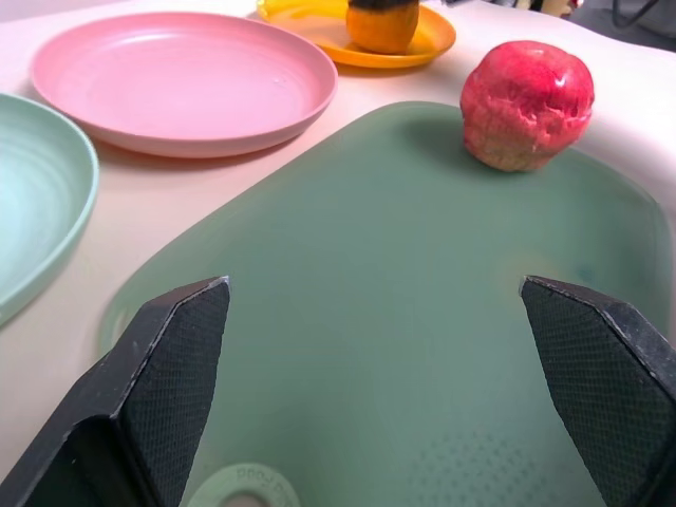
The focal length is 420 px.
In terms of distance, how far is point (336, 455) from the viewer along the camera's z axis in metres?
0.14

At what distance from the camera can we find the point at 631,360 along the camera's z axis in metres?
0.06

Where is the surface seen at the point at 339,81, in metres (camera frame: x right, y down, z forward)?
(0.001, -0.144, 0.345)

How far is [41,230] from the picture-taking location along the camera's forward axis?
0.18 meters

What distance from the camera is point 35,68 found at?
0.801 ft

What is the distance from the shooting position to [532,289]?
9.7 cm

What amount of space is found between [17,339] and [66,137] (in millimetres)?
121

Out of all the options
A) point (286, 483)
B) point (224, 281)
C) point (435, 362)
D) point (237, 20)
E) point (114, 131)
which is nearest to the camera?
point (224, 281)

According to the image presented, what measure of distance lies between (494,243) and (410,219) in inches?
1.84

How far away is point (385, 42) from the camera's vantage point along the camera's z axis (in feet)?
1.25

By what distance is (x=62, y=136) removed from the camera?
222mm

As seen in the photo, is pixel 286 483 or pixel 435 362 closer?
pixel 286 483

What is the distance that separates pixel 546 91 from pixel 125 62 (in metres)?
0.29

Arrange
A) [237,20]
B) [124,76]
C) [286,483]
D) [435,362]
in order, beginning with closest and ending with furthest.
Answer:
[286,483], [435,362], [124,76], [237,20]

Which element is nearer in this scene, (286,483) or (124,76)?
(286,483)

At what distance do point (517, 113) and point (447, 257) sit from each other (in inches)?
3.93

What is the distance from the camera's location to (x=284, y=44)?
349 mm

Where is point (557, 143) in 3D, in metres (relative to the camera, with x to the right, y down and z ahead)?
(0.132, -0.068, 0.248)

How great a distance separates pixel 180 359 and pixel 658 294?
0.770 feet

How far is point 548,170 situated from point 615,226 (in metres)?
0.06

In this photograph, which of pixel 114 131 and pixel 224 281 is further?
pixel 114 131

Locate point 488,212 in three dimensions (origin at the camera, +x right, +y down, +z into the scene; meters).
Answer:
(0.087, -0.025, 0.241)

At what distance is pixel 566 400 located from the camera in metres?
0.08
